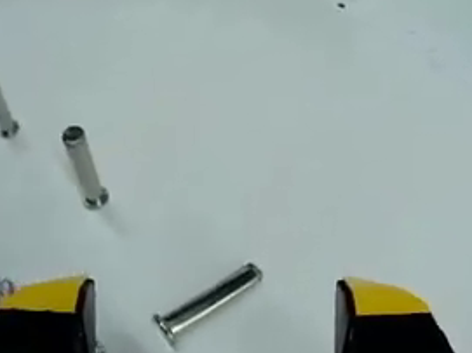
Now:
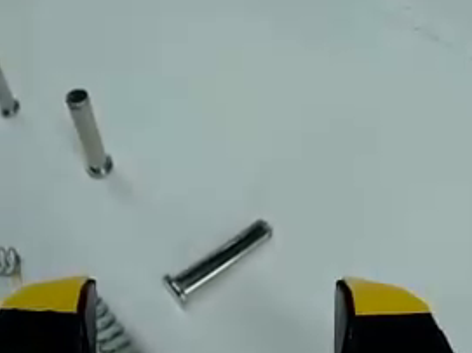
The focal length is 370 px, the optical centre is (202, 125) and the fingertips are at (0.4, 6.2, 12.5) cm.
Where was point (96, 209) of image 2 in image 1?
[91, 241]
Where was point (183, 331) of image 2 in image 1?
out of view
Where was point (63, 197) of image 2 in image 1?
[58, 226]
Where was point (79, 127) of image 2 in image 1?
[75, 162]
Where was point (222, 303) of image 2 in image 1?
[211, 340]
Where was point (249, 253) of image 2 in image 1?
[238, 296]
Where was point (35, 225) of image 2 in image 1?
[29, 253]
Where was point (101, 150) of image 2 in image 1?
[97, 183]
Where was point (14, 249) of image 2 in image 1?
[9, 280]
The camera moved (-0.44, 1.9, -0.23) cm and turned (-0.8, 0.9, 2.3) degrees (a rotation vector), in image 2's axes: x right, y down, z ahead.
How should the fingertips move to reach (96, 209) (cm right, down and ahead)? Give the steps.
In image 1: (91, 241)
Lens distortion: too large to triangulate
Depth by eye: about 19.8 cm
Right of the camera: about -6.0 cm
Down from the camera: about 4.7 cm
From the fingertips = (right, down, depth) - fingertips = (-6.0, 4.7, 19.8) - (0.4, 6.2, 12.5) = (-6.4, -1.5, 7.3) cm
Is that point where the fingertips would close? no
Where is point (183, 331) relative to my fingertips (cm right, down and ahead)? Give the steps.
In image 1: out of view, so can't triangulate
Depth by eye: about 15.2 cm
Right of the camera: about -0.9 cm
Down from the camera: about 9.6 cm
From the fingertips = (right, down, depth) - fingertips = (-0.9, 9.6, 15.2) - (0.4, 6.2, 12.5) = (-1.3, 3.4, 2.7) cm
Is that point where the fingertips would close? no
